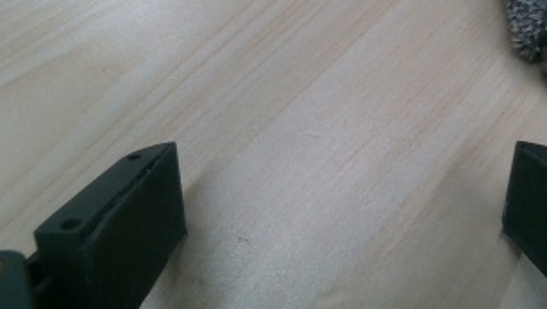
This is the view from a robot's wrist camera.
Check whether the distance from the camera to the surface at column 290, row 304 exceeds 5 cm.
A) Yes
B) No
A) Yes
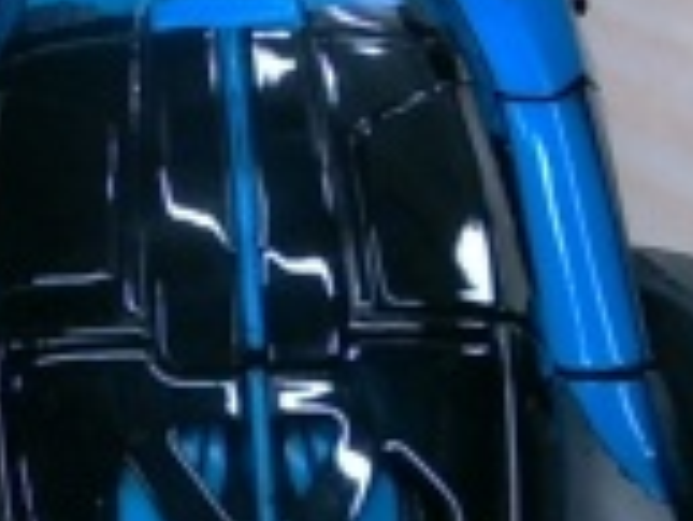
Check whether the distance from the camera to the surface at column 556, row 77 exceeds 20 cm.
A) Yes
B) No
B) No
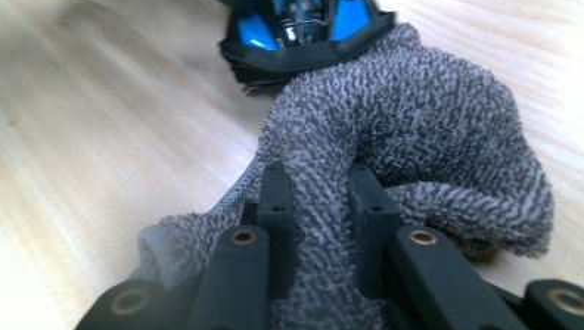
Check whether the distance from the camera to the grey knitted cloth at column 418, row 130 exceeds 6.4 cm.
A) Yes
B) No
A) Yes
